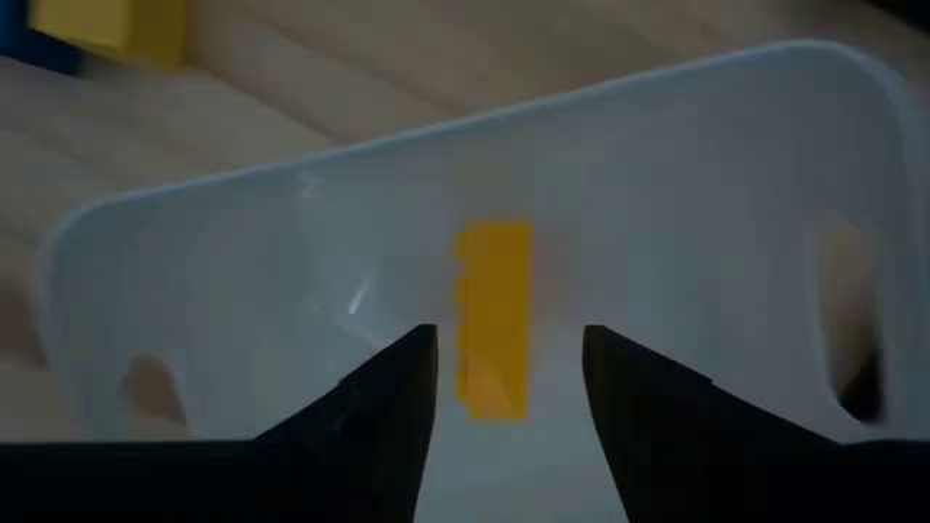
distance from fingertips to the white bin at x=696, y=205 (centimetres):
10.7
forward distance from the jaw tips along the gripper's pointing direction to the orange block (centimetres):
3.8
